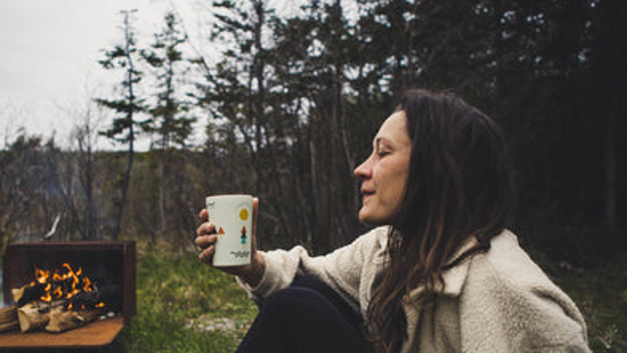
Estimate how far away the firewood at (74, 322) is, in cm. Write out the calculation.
Endpoints: (48, 319), (97, 317)
Real span ≈ 29.2 cm
Apparent span = √((97 - 48)² + (319 - 317)²) = 49 px
Focal length ≈ 440 px
Depth = focal length · real span / apparent span = 440 · 29.2 / 49 = 262.2 cm
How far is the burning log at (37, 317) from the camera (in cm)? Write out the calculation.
Endpoints: (17, 313), (62, 308)
Real span ≈ 26.6 cm
Apparent span = √((62 - 17)² + (313 - 308)²) = 45 px
Depth = focal length · real span / apparent span = 440 · 26.6 / 45 = 260.1 cm
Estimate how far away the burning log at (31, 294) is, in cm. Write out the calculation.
Endpoints: (12, 295), (46, 283)
Real span ≈ 23.2 cm
Apparent span = √((46 - 12)² + (295 - 283)²) = 36 px
Depth = focal length · real span / apparent span = 440 · 23.2 / 36 = 283.6 cm
